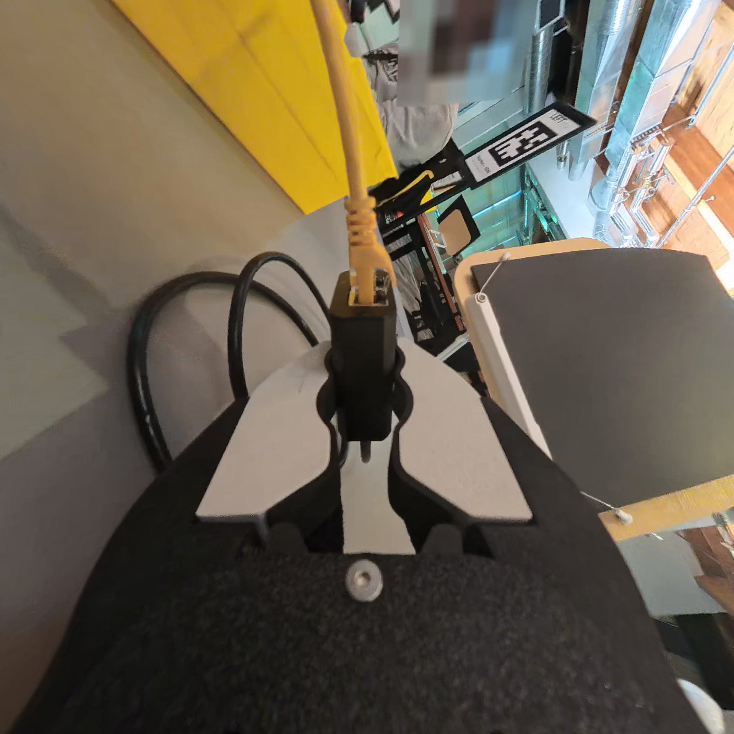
How far is the small black switch at pixel 363,357 from me, looking through this camera? (in mm)
99
Distance of the surface at 369,60 from camera < 2000 mm? Answer yes or no.
Yes.
Say which is more distant from the camera: the surface at 405,532 or the surface at 59,708.
surface at 405,532
what is distance of the surface at 352,197 to the camera
(in mm)
87
